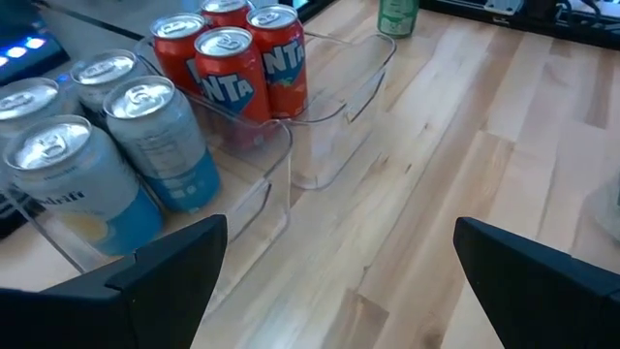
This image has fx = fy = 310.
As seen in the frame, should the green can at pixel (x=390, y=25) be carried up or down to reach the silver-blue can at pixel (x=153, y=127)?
Down.
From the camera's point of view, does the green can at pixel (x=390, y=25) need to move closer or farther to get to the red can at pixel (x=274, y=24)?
Closer.
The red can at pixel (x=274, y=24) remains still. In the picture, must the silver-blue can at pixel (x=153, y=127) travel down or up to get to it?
Up.
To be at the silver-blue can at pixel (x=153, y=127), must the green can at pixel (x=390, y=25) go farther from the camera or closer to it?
Closer.
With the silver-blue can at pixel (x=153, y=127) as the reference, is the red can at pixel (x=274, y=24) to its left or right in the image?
Right.
